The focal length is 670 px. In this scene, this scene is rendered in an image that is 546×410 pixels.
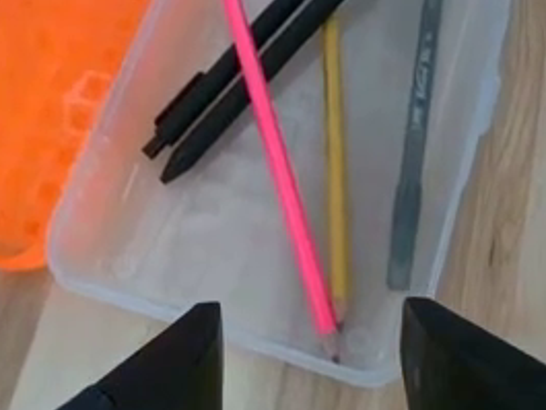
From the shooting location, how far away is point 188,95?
269 millimetres

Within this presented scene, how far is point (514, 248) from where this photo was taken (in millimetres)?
252

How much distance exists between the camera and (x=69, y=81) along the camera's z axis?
0.295 meters

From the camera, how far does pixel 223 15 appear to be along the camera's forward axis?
0.295 meters

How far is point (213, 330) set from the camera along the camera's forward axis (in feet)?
0.307

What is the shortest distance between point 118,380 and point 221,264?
18.2 cm

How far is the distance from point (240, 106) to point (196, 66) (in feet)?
0.103

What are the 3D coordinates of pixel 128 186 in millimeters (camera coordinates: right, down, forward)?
(-58, -7, 266)

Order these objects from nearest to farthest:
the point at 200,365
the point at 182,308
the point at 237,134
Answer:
the point at 200,365
the point at 182,308
the point at 237,134

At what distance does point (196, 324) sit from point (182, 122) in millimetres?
182

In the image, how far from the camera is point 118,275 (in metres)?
0.258

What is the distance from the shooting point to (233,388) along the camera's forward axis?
243 mm

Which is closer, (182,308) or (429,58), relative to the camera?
(182,308)

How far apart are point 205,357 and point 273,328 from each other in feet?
0.543

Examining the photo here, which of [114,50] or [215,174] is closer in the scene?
[215,174]

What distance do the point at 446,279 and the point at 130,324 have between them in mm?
121

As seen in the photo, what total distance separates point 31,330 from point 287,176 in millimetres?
117

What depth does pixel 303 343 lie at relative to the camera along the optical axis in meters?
0.243

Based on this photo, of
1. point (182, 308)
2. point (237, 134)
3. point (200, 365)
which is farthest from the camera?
point (237, 134)

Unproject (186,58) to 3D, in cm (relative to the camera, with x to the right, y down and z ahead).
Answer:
(-3.7, -6.2, 28.4)

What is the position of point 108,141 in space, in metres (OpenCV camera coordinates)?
(-0.062, -0.024, 0.250)

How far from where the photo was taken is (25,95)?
295 millimetres

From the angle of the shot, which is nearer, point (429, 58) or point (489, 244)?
point (489, 244)
